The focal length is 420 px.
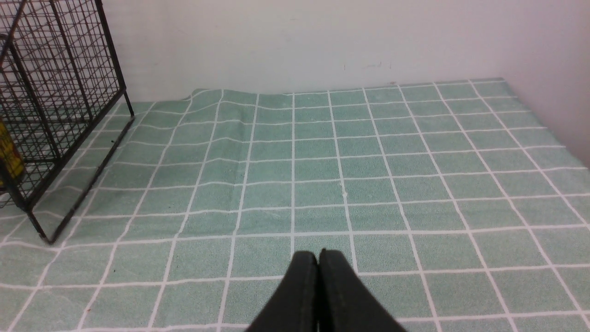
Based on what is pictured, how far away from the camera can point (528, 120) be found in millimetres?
505

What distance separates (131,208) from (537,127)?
45.6 centimetres

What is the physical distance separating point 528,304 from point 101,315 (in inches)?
11.90

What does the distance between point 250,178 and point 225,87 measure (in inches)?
8.37

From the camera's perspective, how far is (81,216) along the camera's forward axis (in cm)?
39.3

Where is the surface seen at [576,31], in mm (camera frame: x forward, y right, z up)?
(560, 365, 191)

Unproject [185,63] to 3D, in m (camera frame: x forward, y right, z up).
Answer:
(0.569, -0.160, 0.149)

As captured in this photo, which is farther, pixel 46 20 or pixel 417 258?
pixel 46 20

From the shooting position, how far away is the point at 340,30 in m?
0.55

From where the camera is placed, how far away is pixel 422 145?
0.47 metres

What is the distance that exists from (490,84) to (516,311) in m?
0.39

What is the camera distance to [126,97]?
0.58 meters

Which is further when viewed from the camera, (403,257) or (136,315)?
(403,257)

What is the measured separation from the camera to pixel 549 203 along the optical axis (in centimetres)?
38.0

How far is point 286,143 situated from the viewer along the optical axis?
19.23 inches

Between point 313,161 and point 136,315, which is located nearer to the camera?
point 136,315

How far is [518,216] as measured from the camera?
367 millimetres

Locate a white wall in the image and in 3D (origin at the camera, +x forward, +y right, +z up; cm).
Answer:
[322,37], at (55.5, 2.5, 18.1)
